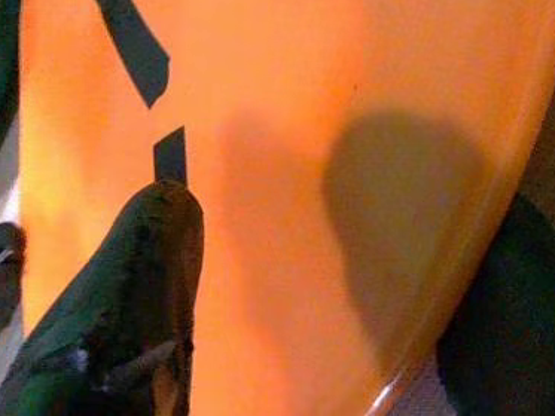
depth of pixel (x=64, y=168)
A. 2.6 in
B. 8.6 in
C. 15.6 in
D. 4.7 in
B
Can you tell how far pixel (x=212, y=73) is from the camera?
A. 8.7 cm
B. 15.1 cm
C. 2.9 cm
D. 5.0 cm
B
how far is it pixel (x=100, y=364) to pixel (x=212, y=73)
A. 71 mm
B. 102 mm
B
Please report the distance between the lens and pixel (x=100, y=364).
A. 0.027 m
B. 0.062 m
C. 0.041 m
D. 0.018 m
B
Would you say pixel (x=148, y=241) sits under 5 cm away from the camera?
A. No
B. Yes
A
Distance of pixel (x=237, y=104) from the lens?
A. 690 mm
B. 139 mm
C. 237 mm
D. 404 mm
B
